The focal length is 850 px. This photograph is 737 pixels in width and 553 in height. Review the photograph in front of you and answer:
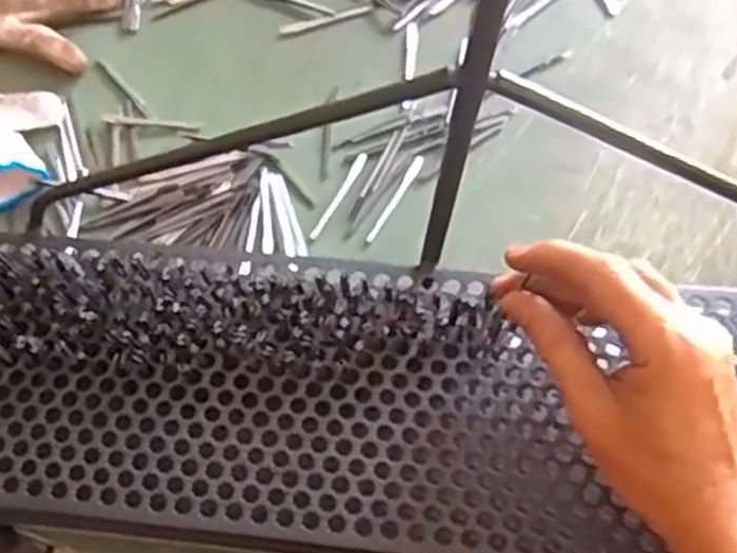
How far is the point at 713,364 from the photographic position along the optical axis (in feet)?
1.079

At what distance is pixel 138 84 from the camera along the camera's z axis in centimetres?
56.1

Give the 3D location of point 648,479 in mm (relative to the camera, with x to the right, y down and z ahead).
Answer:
(104, 77, 334)

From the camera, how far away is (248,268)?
42.6cm

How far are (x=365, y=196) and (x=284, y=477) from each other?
0.204 meters

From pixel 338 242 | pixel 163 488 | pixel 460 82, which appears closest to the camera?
pixel 460 82

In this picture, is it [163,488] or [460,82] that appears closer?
[460,82]

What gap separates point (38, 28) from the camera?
22.30 inches

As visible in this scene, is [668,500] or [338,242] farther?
[338,242]

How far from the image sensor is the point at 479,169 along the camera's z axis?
550 mm

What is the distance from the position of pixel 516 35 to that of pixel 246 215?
22.8 centimetres

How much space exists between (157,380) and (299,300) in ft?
0.262

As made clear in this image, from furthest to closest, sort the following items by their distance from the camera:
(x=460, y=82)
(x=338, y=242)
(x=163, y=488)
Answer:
(x=338, y=242)
(x=163, y=488)
(x=460, y=82)

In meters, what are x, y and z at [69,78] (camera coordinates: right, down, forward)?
(-0.207, -0.136, 0.564)

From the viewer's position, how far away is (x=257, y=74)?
1.862 feet

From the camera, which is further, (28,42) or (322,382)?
(28,42)

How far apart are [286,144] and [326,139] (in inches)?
1.01

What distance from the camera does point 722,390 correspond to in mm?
333

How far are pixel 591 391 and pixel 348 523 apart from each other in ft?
0.401

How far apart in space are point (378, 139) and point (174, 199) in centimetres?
13.6

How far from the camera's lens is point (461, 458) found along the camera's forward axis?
0.400m

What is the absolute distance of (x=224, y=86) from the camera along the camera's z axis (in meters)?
0.564

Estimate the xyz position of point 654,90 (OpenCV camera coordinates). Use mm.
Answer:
(182, -121, 577)
